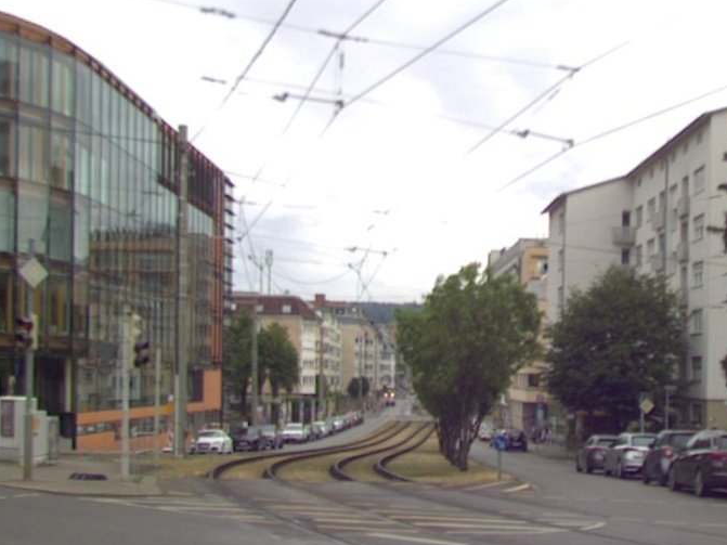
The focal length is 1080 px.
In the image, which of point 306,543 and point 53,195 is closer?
point 306,543

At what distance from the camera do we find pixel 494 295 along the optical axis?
34171 millimetres

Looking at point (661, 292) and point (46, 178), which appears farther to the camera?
point (661, 292)

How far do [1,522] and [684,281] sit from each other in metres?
58.7

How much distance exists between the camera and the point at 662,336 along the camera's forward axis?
60.7 meters

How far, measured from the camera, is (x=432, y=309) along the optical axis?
36942mm

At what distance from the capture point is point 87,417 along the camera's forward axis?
52.1m

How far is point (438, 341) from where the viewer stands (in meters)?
36.6

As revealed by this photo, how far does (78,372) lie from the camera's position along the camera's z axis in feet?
167

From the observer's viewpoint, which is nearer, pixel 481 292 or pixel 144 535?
pixel 144 535

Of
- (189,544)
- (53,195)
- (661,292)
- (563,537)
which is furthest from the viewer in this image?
(661,292)

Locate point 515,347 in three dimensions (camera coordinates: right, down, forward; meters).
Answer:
(4.93, 2.35, 34.36)

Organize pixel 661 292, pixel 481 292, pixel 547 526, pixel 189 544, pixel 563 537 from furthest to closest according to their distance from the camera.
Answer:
pixel 661 292 → pixel 481 292 → pixel 547 526 → pixel 563 537 → pixel 189 544

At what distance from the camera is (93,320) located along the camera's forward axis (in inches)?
2115

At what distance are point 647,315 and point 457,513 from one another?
47921 mm

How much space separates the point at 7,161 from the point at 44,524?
36874 millimetres

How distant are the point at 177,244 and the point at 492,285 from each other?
12.5 m

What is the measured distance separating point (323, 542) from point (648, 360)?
51279mm

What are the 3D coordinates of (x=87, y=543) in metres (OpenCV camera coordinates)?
(-2.89, 2.79, 11.52)

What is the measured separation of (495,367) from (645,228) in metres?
44.0

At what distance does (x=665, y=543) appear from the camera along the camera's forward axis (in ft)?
38.2

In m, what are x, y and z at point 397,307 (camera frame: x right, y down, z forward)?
(1.36, 1.30, 40.84)

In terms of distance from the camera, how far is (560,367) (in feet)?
202
